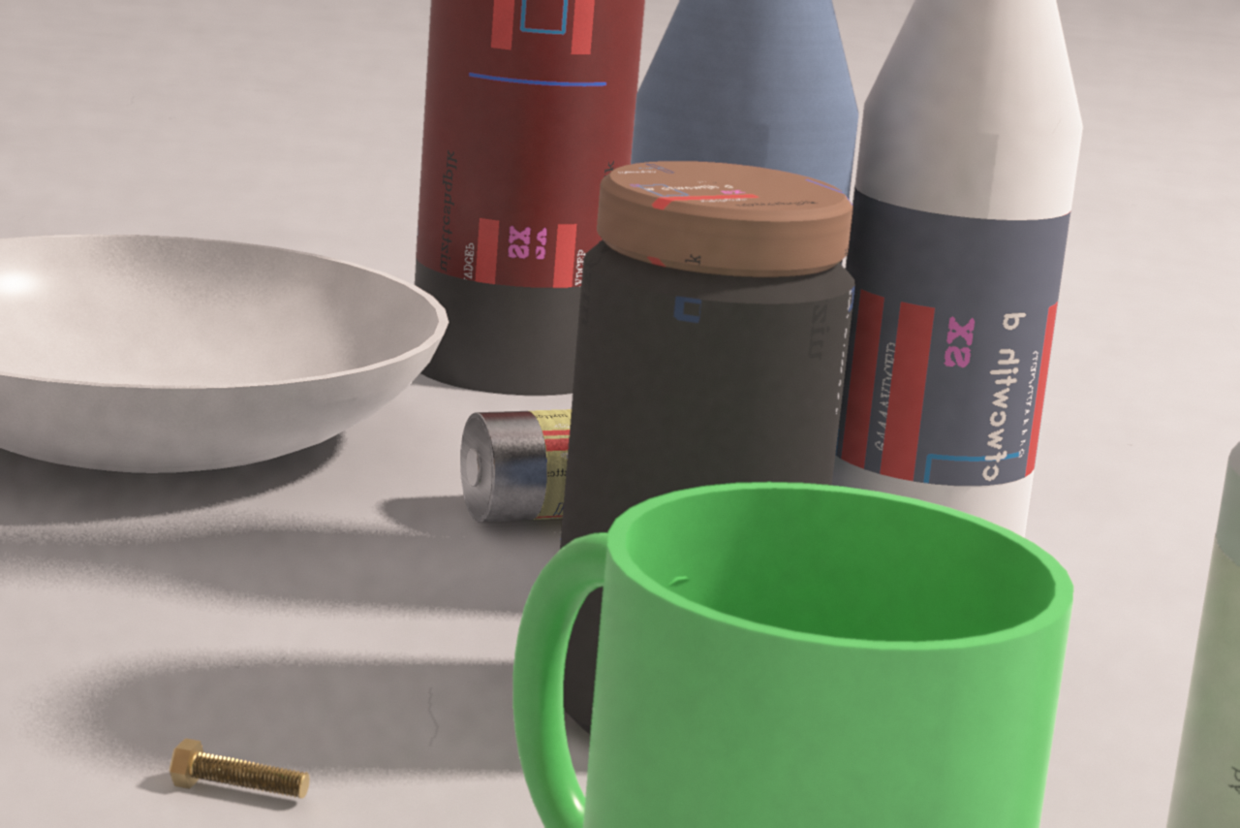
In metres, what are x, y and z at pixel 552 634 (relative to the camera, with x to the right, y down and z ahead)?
(-0.013, 0.042, 0.445)

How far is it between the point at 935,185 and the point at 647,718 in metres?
0.277

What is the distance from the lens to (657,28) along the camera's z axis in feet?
6.091

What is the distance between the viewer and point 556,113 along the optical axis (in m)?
0.799

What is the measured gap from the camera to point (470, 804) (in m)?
0.516

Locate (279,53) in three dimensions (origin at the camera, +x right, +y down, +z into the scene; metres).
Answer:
(-0.230, -0.243, 1.559)

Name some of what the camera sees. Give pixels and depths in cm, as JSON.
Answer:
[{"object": "bowl", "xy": [196, 338], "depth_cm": 81.4}, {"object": "mug", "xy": [792, 698], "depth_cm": 35.8}]

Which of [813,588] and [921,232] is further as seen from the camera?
[921,232]

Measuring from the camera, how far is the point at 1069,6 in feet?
7.532

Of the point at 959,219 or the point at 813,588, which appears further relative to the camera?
the point at 959,219

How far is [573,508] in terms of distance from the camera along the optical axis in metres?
0.543

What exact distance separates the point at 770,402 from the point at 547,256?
0.307 m

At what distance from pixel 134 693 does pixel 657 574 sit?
0.192 meters

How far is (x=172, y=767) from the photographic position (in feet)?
1.668

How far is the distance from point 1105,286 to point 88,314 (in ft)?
1.621

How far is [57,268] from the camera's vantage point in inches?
32.02

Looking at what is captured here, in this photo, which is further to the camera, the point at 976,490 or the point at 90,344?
the point at 90,344

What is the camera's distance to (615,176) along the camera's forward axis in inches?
20.90
